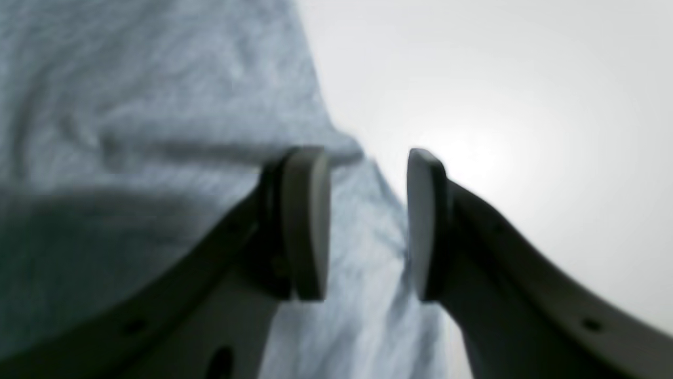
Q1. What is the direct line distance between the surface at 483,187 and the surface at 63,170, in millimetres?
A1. ~207 mm

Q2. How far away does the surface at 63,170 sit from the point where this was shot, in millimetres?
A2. About 145 mm from the camera.

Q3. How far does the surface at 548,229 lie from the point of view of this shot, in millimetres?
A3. 235 mm, roughly.

